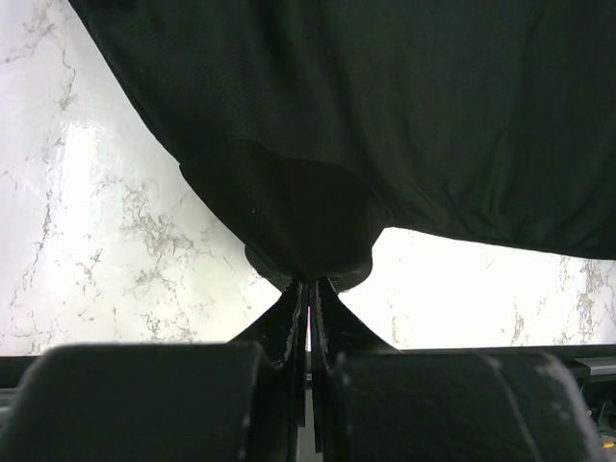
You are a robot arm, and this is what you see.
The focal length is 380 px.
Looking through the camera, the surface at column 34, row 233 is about 19.9 centimetres away.
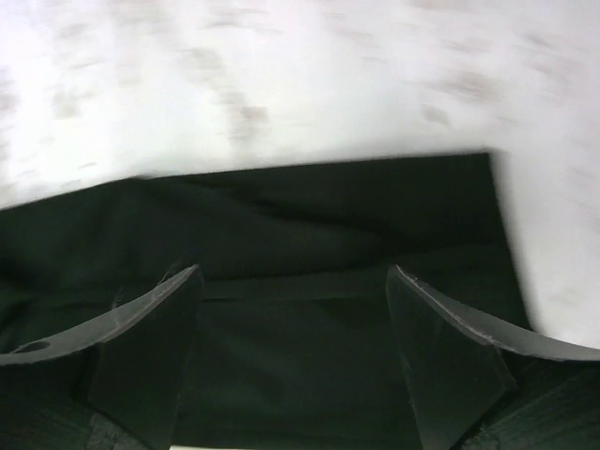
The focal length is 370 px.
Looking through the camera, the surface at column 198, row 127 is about 29.0 centimetres away.
